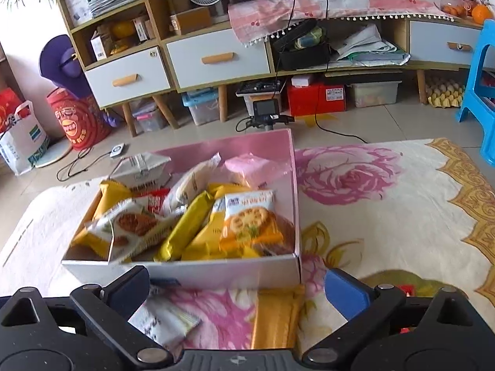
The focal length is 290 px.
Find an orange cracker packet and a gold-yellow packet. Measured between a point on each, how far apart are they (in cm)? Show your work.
Orange cracker packet: at (250, 221), depth ≈ 23.1 cm
Gold-yellow packet: at (277, 319), depth ≈ 21.8 cm
Difference in the image plane ≈ 8.2 cm
Depth difference = 23.1 - 21.8 = 1.3 cm
Total distance = √(difference in the image plane² + depth difference²) = √(8.2² + 1.3²) = 8.3 cm
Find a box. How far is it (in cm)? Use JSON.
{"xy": [199, 272], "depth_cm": 23.8}
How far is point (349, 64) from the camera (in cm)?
92.5
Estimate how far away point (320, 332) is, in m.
0.210
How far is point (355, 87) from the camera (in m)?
1.015
